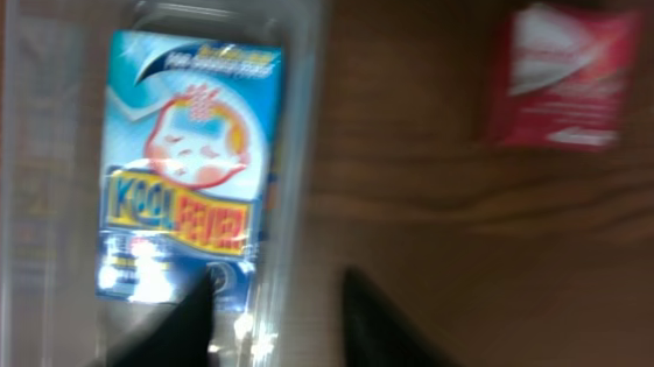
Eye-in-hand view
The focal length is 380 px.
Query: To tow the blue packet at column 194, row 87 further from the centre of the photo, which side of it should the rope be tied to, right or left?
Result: left
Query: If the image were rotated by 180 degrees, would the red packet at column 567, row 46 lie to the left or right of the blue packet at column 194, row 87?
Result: left
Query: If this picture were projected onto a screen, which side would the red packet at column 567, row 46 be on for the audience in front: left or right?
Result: right
